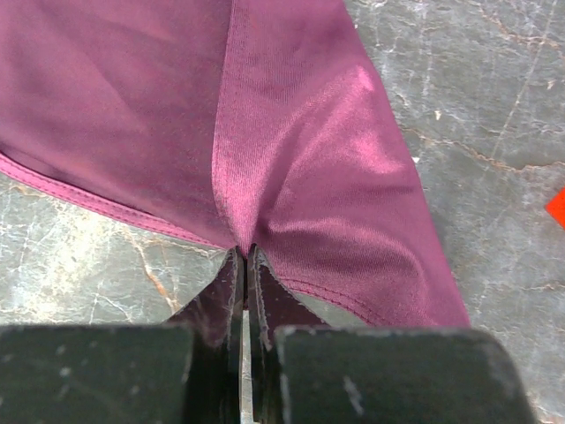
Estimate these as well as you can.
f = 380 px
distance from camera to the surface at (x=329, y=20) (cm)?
~17.3cm
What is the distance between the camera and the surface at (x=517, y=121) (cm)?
~19.4cm
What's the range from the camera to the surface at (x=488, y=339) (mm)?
~35mm
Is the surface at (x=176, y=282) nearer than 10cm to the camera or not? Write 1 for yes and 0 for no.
0
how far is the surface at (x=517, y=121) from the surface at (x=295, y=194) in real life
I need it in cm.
~11.8cm
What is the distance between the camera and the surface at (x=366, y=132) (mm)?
~168mm
